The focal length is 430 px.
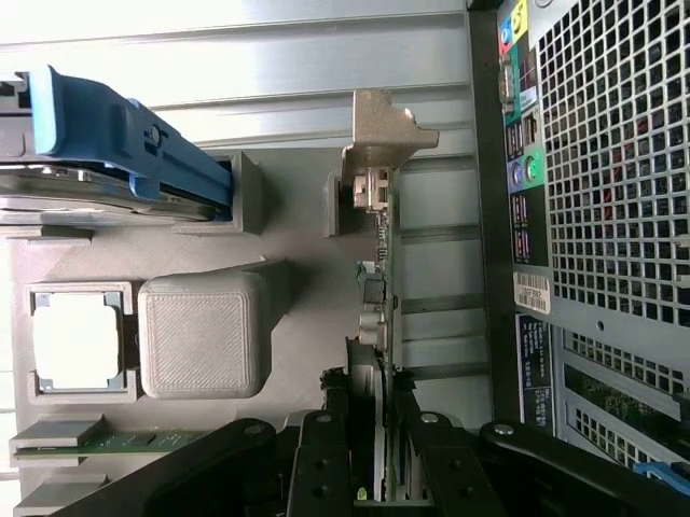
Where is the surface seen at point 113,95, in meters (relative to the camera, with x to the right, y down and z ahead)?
(-0.048, -0.035, 0.088)

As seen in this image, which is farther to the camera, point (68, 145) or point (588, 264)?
point (588, 264)

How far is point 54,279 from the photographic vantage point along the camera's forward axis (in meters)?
0.234

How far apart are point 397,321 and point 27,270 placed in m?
0.209

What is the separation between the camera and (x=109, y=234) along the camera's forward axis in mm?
234

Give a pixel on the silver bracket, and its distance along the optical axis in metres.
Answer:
(383,123), 0.118 metres

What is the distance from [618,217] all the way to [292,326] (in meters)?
0.163

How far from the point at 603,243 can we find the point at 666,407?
0.183ft

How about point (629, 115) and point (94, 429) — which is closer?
point (629, 115)

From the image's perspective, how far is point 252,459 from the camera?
3.65 inches

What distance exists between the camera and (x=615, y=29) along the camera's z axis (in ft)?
0.439

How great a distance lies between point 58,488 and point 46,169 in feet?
0.734

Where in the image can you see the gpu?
[380,270]

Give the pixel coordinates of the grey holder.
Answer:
(286,296)

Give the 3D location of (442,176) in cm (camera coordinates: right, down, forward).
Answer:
(5.6, -4.9, 23.9)

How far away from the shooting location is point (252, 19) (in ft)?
0.771

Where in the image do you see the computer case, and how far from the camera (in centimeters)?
(615, 162), 14.0 centimeters

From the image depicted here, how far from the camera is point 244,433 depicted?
0.317 ft

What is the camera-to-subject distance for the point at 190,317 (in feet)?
0.316

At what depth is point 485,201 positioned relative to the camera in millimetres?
223

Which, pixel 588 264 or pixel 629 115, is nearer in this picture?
pixel 629 115
